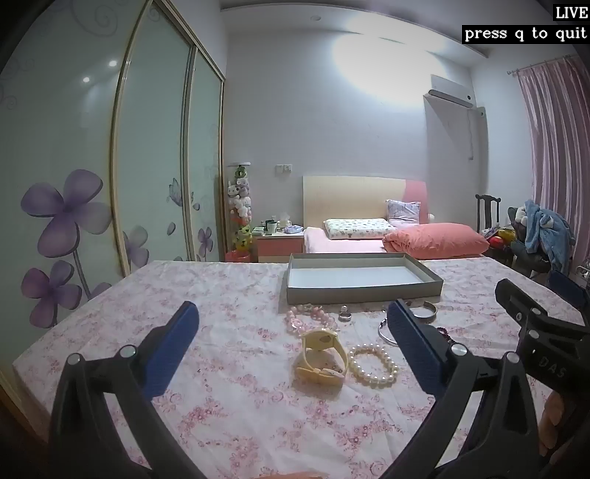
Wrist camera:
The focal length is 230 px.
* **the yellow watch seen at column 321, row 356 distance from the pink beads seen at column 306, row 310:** 0.114m
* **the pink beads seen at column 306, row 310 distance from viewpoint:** 0.376m
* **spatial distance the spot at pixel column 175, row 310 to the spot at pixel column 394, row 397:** 0.379m
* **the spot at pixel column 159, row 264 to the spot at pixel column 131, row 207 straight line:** 0.587m
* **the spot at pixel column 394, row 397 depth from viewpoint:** 0.186m
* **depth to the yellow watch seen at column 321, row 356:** 0.268m
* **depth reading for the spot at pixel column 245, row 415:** 0.175m
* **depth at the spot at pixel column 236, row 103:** 2.143m
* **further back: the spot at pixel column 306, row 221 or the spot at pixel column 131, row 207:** the spot at pixel column 306, row 221
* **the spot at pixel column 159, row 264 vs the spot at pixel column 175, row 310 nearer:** the spot at pixel column 175, row 310
